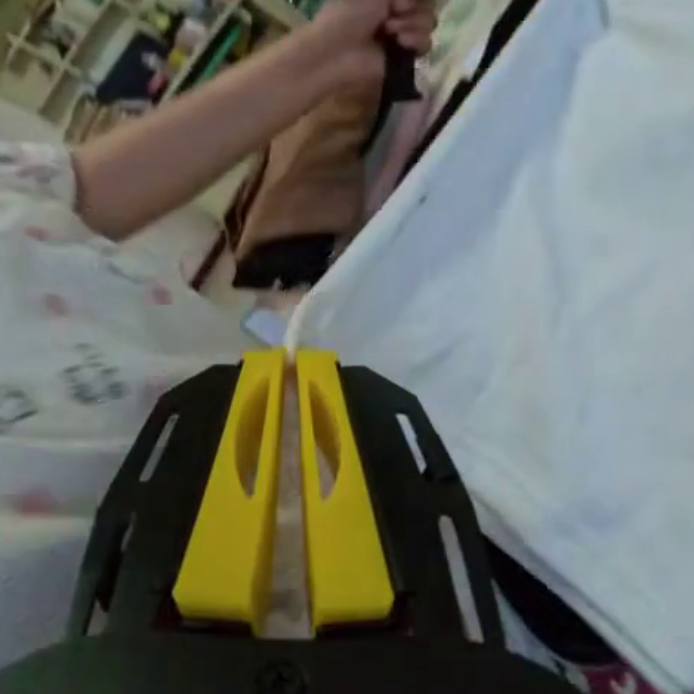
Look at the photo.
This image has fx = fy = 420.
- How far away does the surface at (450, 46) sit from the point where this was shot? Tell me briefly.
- It's roughly 63.4 centimetres from the lens.
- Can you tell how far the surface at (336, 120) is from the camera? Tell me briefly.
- Close to 51.5 centimetres.
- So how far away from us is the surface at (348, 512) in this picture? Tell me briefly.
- Looks like 7.3 centimetres.
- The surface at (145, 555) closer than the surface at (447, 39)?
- yes
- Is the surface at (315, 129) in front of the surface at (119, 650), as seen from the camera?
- no
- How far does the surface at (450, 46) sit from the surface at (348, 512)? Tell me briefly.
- Roughly 82.0 centimetres.
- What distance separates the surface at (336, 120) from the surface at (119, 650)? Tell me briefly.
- 58.4 centimetres or so.
